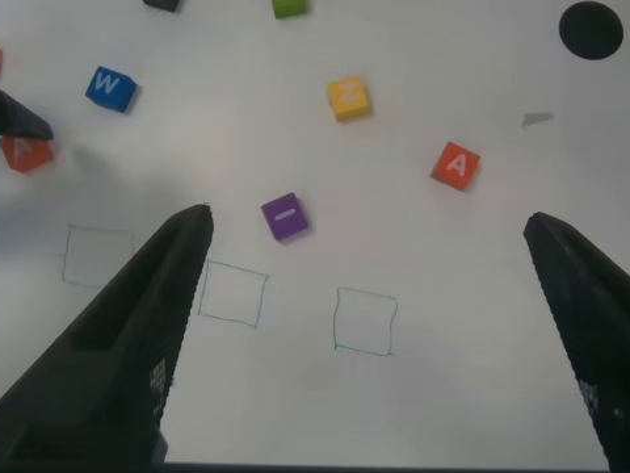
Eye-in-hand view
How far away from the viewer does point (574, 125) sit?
0.367 m, roughly.
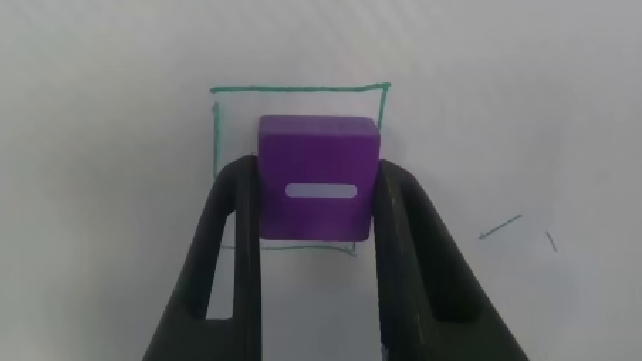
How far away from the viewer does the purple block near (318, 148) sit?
0.115 m, roughly.
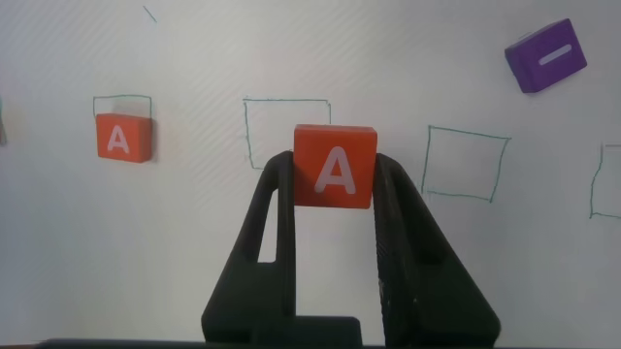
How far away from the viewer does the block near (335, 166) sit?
0.118 m, roughly.
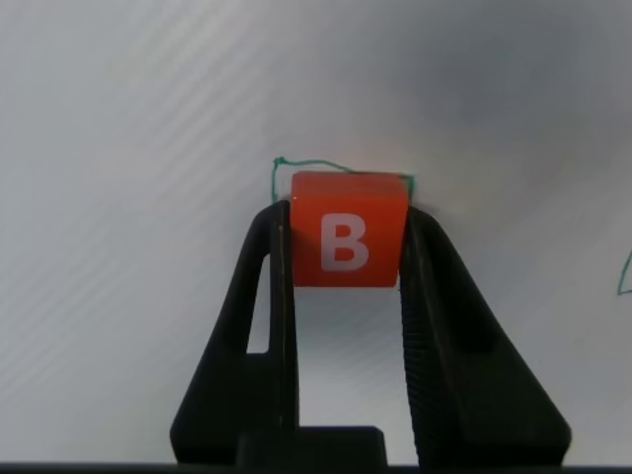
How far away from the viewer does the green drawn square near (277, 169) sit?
0.120 m, roughly.
